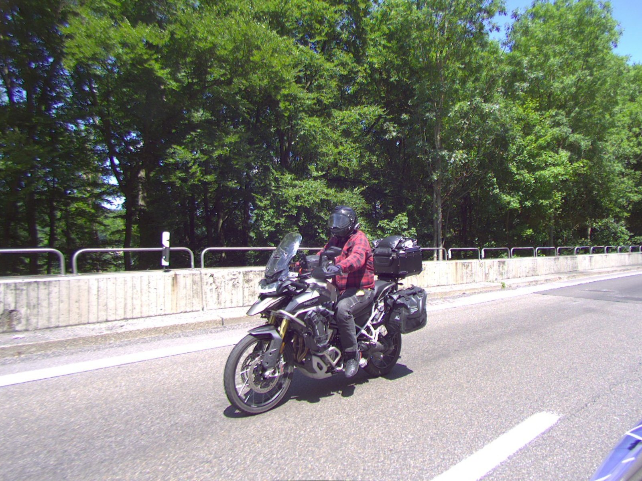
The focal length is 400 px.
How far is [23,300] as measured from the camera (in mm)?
5505

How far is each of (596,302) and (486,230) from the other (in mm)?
15396

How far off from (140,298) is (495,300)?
8.09m

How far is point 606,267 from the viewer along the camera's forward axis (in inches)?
784

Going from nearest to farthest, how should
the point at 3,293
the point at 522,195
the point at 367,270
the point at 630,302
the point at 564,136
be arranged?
1. the point at 367,270
2. the point at 3,293
3. the point at 630,302
4. the point at 522,195
5. the point at 564,136

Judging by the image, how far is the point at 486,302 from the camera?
9.57 meters

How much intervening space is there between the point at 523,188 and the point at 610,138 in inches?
386

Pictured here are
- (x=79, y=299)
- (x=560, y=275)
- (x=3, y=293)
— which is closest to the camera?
(x=3, y=293)

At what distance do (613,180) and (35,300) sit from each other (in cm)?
3285

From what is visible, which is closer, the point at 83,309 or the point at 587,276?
the point at 83,309

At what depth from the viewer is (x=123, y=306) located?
249 inches

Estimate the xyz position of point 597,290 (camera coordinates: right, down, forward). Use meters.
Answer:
(8.06, 1.41, 11.66)

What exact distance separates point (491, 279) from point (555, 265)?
5.33 m

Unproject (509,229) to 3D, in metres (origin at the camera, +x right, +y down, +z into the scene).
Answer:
(11.41, -0.64, 24.19)

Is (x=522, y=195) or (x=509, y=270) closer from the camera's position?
(x=509, y=270)

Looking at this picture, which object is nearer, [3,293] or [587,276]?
[3,293]

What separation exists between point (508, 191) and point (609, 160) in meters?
7.98

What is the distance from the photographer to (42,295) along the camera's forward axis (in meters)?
5.64

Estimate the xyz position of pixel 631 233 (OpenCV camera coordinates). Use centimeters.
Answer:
(3018, -62, 3891)

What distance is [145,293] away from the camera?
21.4 feet

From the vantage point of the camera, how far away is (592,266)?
63.7 feet

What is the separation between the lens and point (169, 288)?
6787 mm

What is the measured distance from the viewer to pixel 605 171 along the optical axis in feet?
96.9
